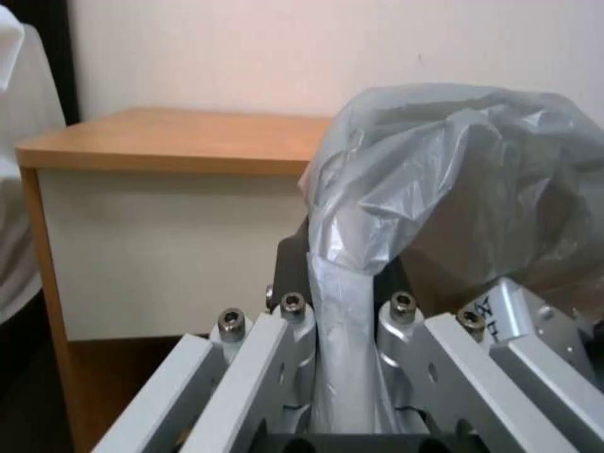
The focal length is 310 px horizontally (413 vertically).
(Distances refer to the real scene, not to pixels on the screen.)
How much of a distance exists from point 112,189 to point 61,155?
4.4 cm

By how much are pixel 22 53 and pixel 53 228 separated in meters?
0.233

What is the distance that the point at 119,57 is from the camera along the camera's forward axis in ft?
1.783

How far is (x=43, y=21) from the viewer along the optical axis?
0.472 meters

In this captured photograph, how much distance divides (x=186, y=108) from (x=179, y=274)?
1.120 feet

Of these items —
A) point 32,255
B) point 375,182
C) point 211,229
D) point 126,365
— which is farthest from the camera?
point 126,365

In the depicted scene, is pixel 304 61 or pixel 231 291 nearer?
pixel 231 291

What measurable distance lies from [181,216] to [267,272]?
10.0cm

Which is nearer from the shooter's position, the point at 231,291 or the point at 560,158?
the point at 560,158

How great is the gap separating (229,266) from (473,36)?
2.052ft

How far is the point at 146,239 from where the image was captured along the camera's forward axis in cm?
31.1

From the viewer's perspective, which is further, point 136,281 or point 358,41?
point 358,41

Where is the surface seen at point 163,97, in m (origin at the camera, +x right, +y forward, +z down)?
(-0.259, 0.572, -0.183)

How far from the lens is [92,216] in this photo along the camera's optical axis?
29.6cm

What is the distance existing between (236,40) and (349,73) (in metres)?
0.223

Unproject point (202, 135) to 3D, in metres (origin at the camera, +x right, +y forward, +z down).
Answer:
(-0.120, 0.368, -0.083)

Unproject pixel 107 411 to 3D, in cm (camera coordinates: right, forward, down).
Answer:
(-27.2, 42.6, 19.2)

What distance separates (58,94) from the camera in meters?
0.509

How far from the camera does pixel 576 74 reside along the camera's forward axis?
0.696m

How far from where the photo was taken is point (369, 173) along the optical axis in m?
0.114

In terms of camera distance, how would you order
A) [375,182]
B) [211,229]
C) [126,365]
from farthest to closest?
[126,365]
[211,229]
[375,182]

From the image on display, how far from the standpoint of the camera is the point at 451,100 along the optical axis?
11.9 cm

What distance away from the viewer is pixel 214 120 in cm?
48.5
